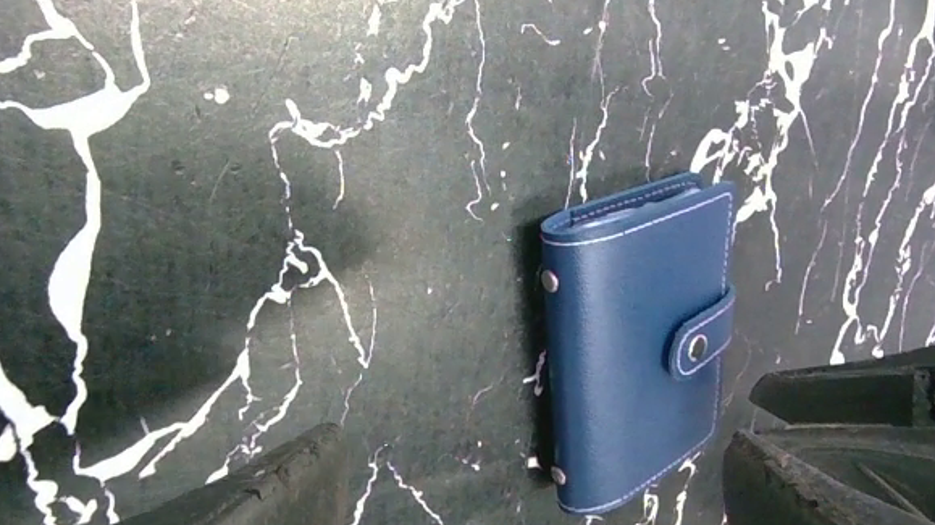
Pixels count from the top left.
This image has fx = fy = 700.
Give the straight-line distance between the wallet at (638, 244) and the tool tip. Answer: 0.083 m
